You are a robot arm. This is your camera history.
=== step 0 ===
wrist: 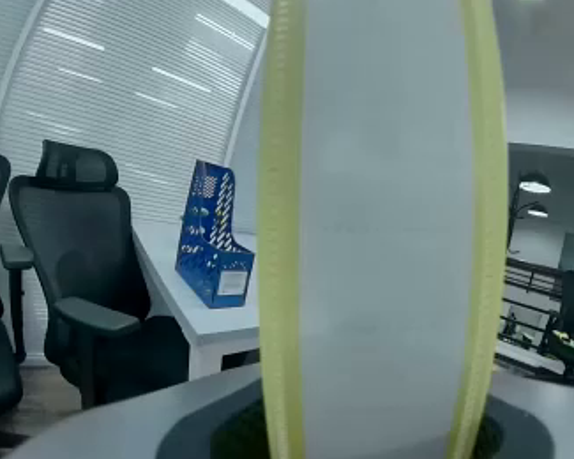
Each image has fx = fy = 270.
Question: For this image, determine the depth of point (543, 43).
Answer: 172 cm.

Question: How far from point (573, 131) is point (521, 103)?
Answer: 64 cm.

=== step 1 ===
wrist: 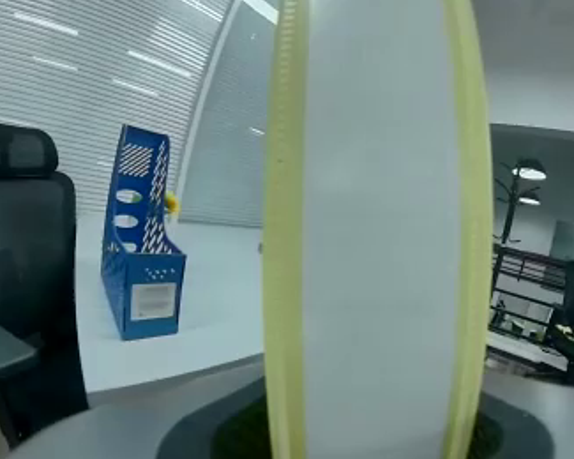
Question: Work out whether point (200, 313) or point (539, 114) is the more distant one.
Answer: Point (539, 114).

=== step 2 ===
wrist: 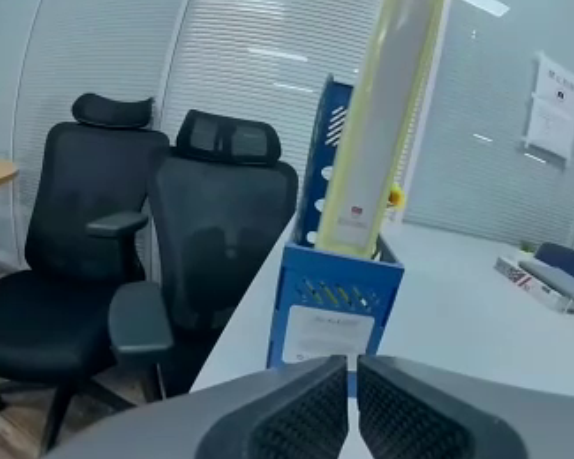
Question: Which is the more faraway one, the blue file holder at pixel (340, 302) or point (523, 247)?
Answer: Point (523, 247).

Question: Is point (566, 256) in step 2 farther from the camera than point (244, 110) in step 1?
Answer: No.

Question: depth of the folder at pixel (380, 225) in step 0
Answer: 5 cm.

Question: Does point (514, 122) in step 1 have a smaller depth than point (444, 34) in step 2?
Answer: No.

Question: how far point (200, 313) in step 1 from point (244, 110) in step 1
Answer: 118 cm.

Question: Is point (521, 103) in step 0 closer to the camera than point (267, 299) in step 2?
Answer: No.

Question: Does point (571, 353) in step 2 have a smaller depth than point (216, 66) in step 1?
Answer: Yes.

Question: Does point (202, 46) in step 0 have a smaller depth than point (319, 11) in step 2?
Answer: No.

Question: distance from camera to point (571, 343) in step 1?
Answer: 110 cm.

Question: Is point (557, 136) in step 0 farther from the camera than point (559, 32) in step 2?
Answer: Yes.

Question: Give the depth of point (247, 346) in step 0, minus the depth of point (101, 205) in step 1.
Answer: -52 cm.

